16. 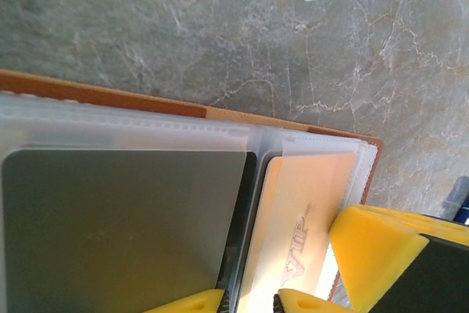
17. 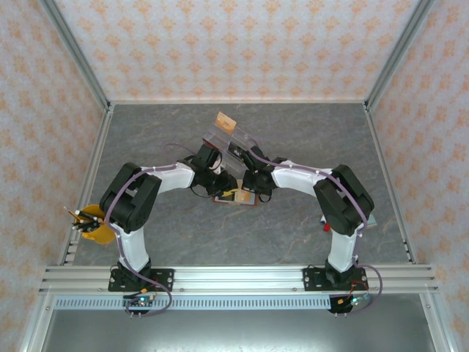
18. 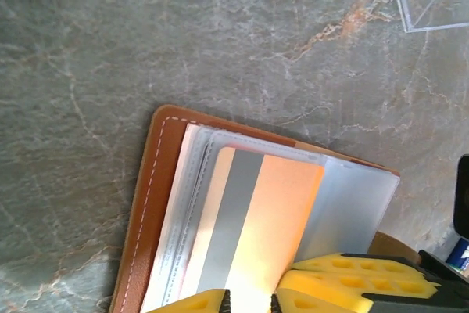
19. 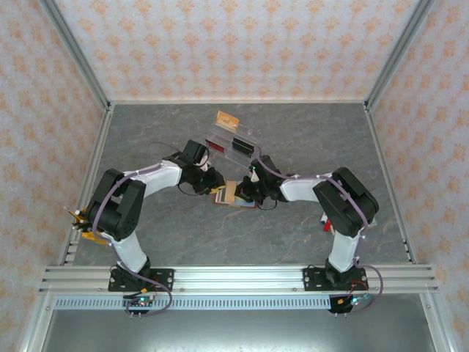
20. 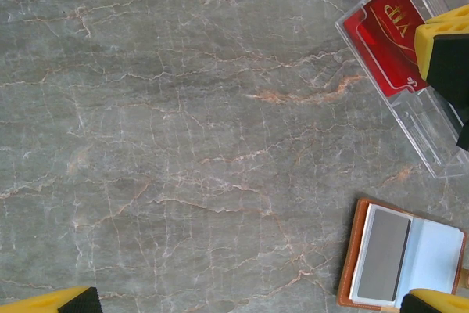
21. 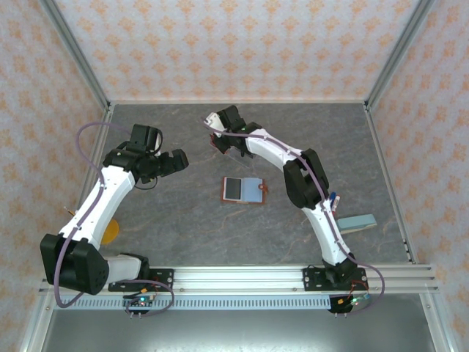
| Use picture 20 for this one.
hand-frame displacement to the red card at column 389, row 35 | right 12.2 cm, up 7.6 cm, forward 23.5 cm |
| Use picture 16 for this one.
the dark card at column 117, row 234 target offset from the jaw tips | left 2.7 cm, up 3.6 cm, back 1.7 cm |
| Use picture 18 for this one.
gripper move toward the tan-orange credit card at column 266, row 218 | right 0.6 cm, up 0.9 cm, forward 3.3 cm |
